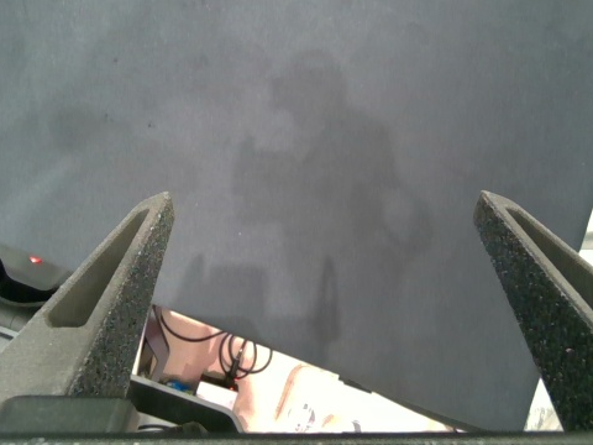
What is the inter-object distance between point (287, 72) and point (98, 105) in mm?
150

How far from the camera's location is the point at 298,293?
32.0cm

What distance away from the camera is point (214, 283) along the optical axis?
0.310 m

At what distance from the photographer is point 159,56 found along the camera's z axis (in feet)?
1.021

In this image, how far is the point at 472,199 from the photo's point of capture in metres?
0.350

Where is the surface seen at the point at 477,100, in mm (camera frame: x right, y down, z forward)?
(159, -107, 355)

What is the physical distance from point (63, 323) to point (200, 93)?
268 mm

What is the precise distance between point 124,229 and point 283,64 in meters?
0.263

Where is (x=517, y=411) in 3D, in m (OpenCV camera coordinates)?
(0.189, 0.162, 0.346)

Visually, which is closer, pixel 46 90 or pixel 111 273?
pixel 111 273

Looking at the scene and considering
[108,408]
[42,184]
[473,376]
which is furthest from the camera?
[473,376]

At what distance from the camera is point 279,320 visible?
31.7 cm

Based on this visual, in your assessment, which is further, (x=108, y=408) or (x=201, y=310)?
(x=201, y=310)

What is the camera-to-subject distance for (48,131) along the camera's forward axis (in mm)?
295

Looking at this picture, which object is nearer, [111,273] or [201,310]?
[111,273]

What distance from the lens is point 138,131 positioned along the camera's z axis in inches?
12.03

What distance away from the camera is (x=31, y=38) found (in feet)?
0.971

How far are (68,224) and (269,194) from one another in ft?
0.501

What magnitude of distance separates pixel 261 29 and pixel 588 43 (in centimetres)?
30.4

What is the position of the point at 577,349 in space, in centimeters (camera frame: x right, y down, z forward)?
(5.6, 2.5, 8.1)

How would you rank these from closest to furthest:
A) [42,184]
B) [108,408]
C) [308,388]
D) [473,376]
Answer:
1. [108,408]
2. [42,184]
3. [473,376]
4. [308,388]

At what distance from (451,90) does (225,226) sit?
8.96 inches

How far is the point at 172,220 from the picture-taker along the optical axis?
0.127 meters
